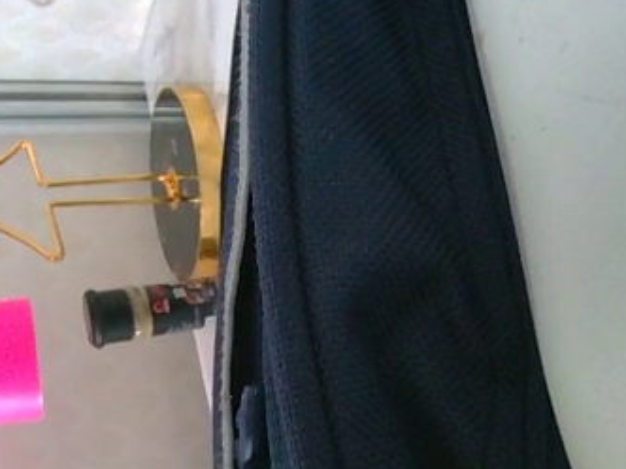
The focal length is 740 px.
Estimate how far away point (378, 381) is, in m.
0.086
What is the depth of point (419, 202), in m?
0.094
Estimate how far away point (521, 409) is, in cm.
9.2
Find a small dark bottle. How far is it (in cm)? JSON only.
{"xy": [131, 311], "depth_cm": 50.3}
